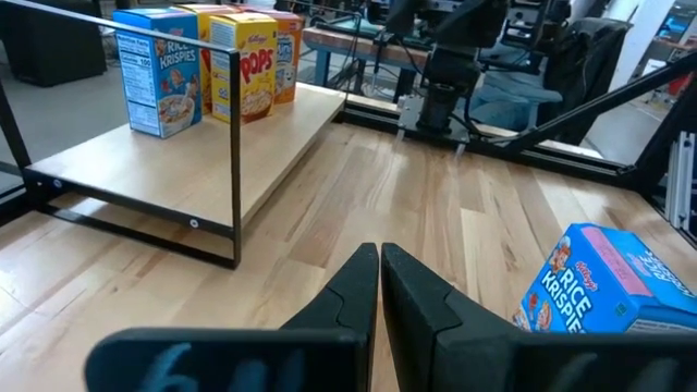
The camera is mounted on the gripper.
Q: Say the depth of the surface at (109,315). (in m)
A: 0.245 m
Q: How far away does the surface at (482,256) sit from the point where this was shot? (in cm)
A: 37.5 cm
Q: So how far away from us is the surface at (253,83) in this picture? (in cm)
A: 43.4 cm
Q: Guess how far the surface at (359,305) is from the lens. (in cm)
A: 6.7 cm
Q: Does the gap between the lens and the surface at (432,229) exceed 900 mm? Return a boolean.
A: false
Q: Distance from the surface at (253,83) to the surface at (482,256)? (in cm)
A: 33.6 cm
